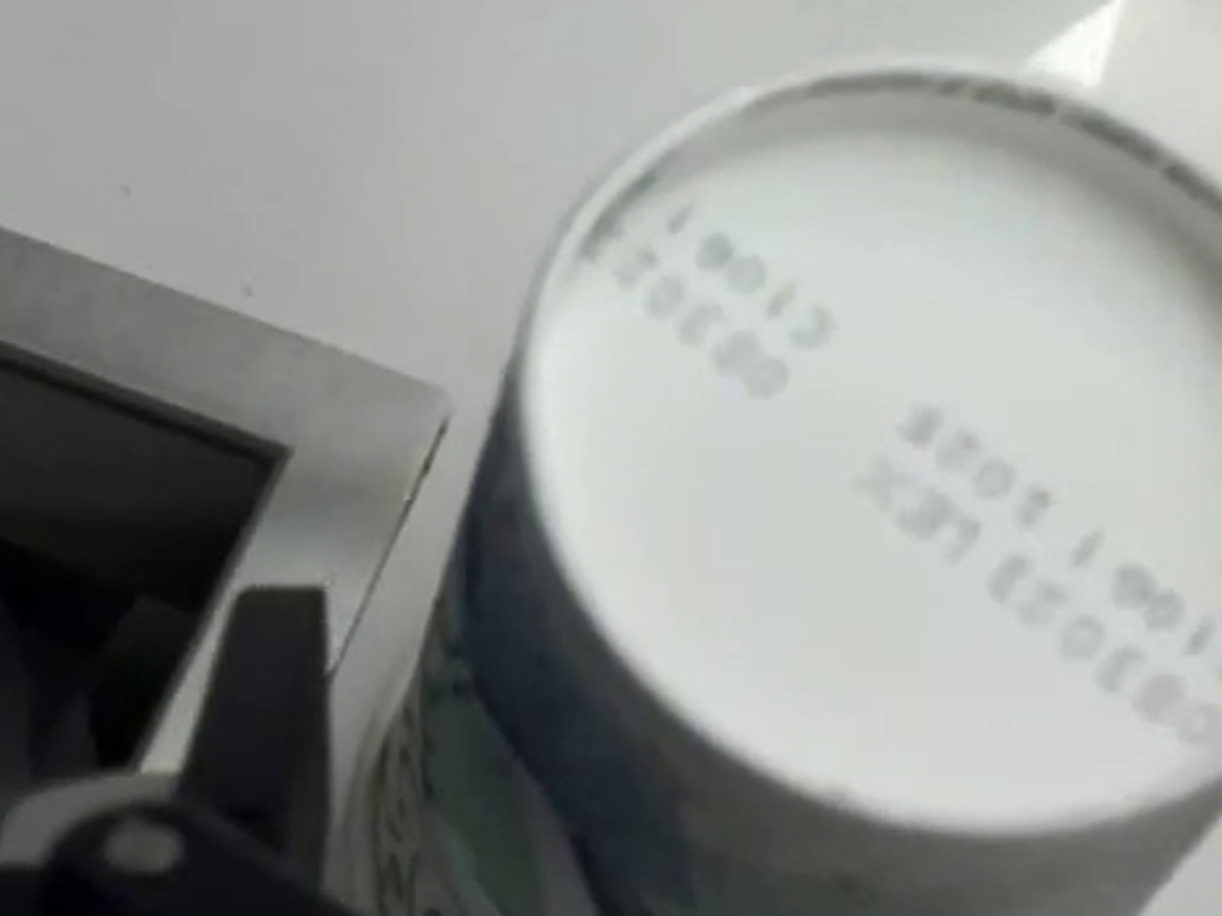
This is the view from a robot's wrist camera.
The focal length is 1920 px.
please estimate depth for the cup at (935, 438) The depth is 5.1 inches.
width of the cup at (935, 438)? Roughly 2.2 inches.
